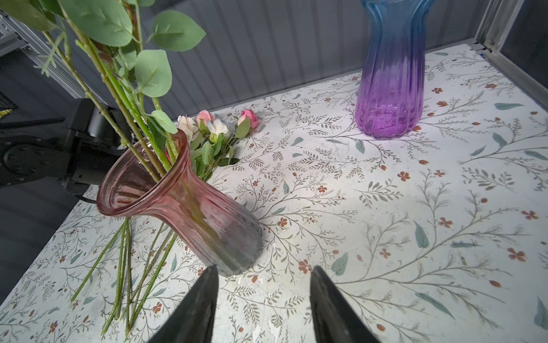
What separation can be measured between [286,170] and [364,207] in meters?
0.16

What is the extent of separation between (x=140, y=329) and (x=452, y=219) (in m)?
0.49

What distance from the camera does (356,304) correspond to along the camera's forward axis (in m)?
0.24

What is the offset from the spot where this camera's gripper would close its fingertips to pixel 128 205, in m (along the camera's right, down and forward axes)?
(-0.107, -0.022, 0.059)

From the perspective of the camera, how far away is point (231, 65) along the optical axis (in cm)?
58.8

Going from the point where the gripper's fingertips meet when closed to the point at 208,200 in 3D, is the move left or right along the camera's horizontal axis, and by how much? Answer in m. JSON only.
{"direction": "left", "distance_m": 0.062}

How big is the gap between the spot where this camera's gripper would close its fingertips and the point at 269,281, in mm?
223

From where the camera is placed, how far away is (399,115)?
31.6 centimetres

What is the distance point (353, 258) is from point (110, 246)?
20.54 inches

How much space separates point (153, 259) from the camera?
0.39 metres

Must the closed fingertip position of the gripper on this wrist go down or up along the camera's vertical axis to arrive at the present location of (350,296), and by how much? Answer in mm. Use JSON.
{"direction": "down", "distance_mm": 104}

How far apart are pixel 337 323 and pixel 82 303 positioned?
541 mm

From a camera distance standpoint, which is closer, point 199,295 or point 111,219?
point 199,295

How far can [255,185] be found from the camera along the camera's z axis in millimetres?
407

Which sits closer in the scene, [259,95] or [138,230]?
[138,230]

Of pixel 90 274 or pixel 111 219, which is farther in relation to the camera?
pixel 111 219

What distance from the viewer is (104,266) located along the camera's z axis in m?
0.42

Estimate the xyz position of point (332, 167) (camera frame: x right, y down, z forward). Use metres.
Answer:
(0.132, 0.000, 0.367)

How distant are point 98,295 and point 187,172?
400 mm

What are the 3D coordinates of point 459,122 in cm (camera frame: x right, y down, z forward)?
(33.7, -7.1, 32.9)

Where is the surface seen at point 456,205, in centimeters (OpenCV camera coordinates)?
(26.3, 4.9, 26.1)

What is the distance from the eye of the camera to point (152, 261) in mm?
384

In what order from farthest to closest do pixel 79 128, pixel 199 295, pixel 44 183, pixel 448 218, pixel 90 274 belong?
pixel 44 183 → pixel 90 274 → pixel 79 128 → pixel 448 218 → pixel 199 295

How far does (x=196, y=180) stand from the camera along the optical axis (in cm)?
20.2

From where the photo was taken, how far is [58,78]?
25.70 inches

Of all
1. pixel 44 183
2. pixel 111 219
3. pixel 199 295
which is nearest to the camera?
pixel 199 295

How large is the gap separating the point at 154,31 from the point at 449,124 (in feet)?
1.47
